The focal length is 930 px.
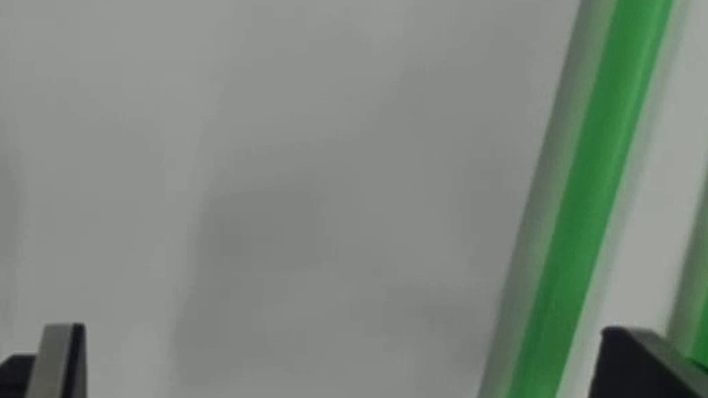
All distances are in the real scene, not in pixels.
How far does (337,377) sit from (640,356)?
0.167 feet

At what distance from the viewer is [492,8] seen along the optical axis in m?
0.156

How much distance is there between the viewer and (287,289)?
0.168 m

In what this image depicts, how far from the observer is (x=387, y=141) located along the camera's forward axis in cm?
16.1

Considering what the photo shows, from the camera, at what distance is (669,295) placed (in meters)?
0.174

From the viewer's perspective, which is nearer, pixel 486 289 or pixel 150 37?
pixel 150 37

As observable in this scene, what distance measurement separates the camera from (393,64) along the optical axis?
0.514ft

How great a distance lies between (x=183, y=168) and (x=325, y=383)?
4.9 centimetres

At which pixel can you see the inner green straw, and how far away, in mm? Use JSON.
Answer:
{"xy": [607, 152], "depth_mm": 165}

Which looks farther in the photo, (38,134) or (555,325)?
(555,325)

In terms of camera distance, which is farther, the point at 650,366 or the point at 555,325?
the point at 555,325

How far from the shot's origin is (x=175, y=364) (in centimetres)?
17.1

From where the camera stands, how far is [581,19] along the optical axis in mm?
158

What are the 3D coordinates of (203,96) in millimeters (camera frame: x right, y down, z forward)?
(-25, -17, 155)

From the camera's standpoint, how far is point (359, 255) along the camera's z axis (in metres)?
0.167

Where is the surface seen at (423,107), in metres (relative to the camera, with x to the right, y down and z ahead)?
(0.011, -0.015, 0.160)

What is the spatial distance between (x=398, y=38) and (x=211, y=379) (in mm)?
70

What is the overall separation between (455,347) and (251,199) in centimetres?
4.6
